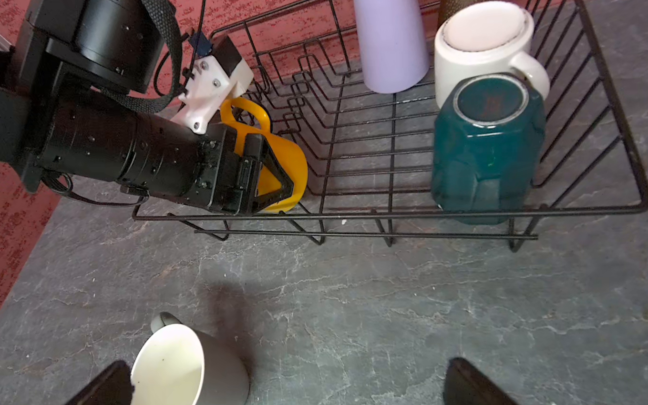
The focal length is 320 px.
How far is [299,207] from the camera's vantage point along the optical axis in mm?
429

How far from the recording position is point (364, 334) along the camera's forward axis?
0.33m

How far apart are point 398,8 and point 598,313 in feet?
1.05

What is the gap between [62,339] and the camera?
0.45 metres

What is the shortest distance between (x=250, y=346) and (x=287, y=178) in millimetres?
186

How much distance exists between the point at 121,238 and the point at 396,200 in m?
0.46

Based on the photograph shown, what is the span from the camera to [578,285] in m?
0.30

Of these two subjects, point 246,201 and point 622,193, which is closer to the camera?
point 246,201

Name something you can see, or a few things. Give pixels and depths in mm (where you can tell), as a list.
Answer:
- lilac tumbler (388, 21): 366 mm
- black wire dish rack (475, 219)
- teal mug (484, 145): 246 mm
- white mug (479, 47): 318 mm
- yellow mug (288, 156): 333 mm

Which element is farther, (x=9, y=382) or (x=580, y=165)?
(x=9, y=382)

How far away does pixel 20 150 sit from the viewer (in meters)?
0.16

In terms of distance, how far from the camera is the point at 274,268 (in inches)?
15.74

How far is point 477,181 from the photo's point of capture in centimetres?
27.0

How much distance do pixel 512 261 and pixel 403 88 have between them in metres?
0.23

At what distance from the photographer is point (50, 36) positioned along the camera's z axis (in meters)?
0.16

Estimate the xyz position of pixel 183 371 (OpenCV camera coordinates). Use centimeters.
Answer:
(-14.2, 15.8, 30.8)

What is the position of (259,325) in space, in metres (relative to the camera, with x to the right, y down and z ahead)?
(-0.078, 0.134, 0.370)

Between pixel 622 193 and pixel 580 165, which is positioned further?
pixel 580 165
